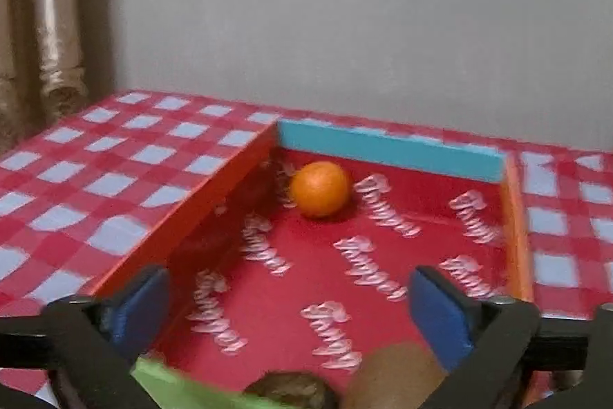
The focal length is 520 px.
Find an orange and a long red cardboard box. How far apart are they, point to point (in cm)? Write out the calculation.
Orange: pixel (320, 189), depth ≈ 33.1 cm
Long red cardboard box: pixel (346, 267), depth ≈ 30.0 cm
Gap across the image ≈ 4.6 cm
Depth gap = 33.1 - 30.0 = 3.1 cm
Total distance = sqrt(gap across the image^2 + depth gap^2) = sqrt(4.6^2 + 3.1^2) = 5.5 cm
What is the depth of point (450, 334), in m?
0.11
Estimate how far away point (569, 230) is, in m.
0.34
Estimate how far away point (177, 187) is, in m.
0.39
